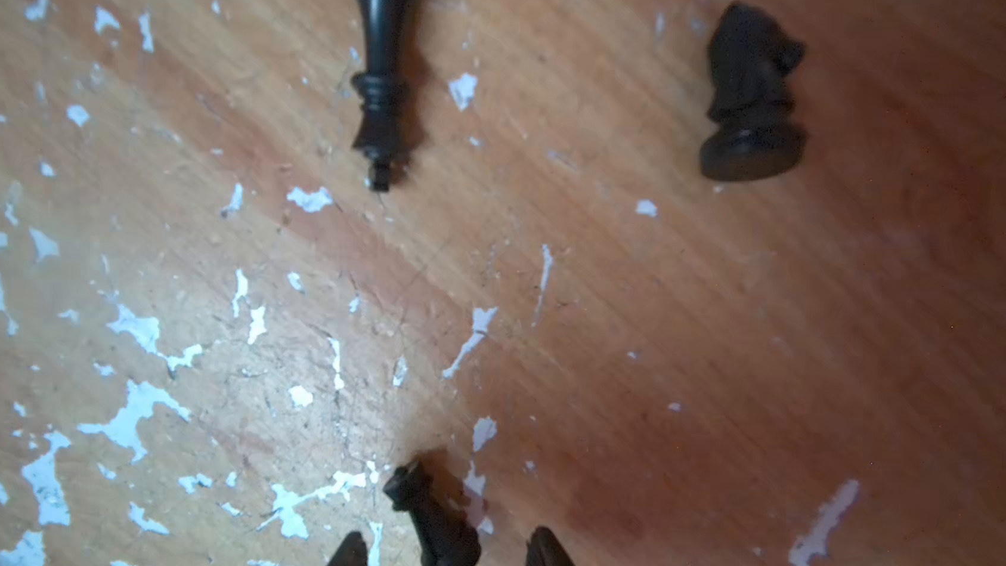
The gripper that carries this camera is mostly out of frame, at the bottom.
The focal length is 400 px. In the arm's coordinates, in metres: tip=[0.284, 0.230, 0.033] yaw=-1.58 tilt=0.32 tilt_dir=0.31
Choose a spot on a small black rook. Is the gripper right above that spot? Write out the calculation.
Small black rook: pixel (435, 533)
Spot straight below the gripper: (455, 525)
Error right in the image ~ -0.005 m
Error up in the image ~ -0.001 m
Image right, in the arm's axes = (cos(yaw), sin(yaw)) = (cos(-1.58), sin(-1.58)) = (-0.009, -1.000)
Image up, in the arm's axes = (-sin(yaw), cos(yaw)) = (1.000, -0.009)
Move = error right * image right + error up * image up = -0.005 * (-0.009, -1.000) + (-0.001) * (1.000, -0.009) = (-0.001, 0.005) m
New position = tip + move = (0.284, 0.230) + (-0.001, 0.005) = (0.283, 0.235) m
Distance to move = sqrt((-0.001)**2 + 0.005**2) = 0.005 m
Lined up (within 0.02 m)? 0.005 < 0.02, so yes
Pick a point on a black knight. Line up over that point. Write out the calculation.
Black knight: pixel (754, 99)
Spot straight below the gripper: (455, 525)
Error right in the image ~ 0.059 m
Error up in the image ~ 0.094 m
Image right, in the arm's axes = (cos(yaw), sin(yaw)) = (cos(-1.58), sin(-1.58)) = (-0.009, -1.000)
Image up, in the arm's axes = (-sin(yaw), cos(yaw)) = (1.000, -0.009)
Move = error right * image right + error up * image up = 0.059 * (-0.009, -1.000) + 0.094 * (1.000, -0.009) = (0.093, -0.060) m
New position = tip + move = (0.284, 0.230) + (0.093, -0.060) = (0.377, 0.170) m
Distance to move = sqrt(0.093**2 + (-0.060)**2) = 0.111 m
Lined up before moving (within 0.02 m)? 0.111 >= 0.02, so no
